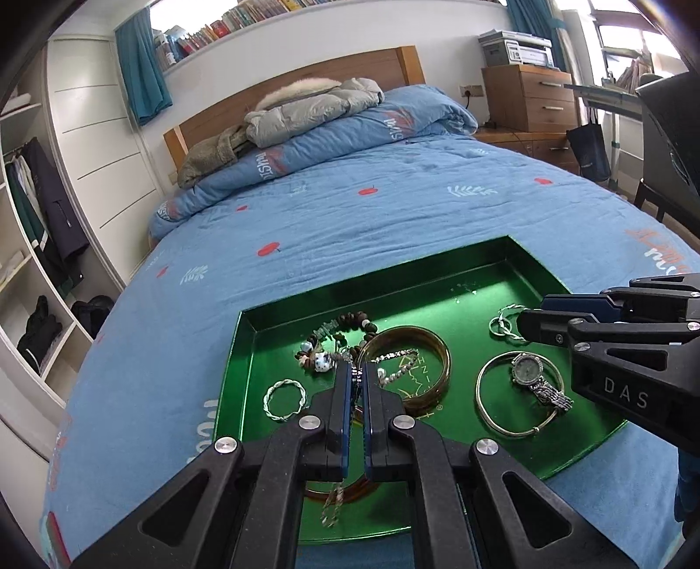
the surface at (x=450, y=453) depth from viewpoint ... 6.3cm.
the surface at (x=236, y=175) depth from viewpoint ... 94.1cm.
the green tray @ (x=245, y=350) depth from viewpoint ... 25.0cm.
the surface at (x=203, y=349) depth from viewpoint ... 29.2cm.
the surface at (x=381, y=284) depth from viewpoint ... 26.7cm.
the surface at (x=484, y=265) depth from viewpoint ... 26.4cm.
